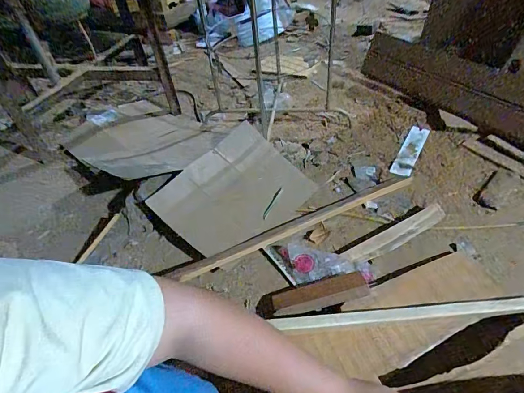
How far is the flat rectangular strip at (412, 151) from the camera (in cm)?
95.9
